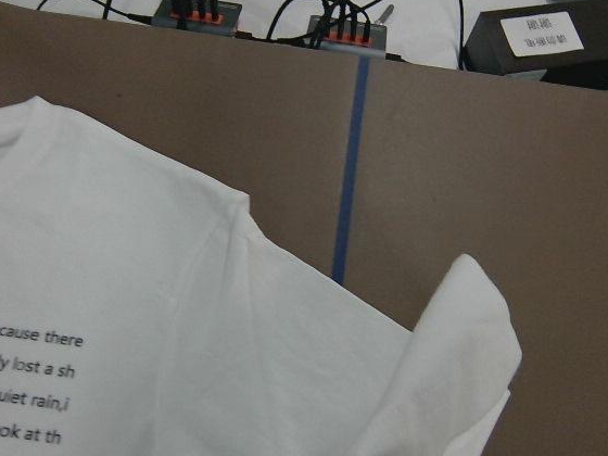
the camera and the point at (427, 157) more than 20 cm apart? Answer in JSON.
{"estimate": true}

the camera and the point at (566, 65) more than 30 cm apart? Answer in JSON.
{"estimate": true}

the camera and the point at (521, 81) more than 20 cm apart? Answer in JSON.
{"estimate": true}

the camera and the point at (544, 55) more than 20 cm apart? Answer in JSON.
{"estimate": true}

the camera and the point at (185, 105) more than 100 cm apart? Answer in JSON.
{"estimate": false}

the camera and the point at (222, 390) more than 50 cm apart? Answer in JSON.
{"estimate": false}

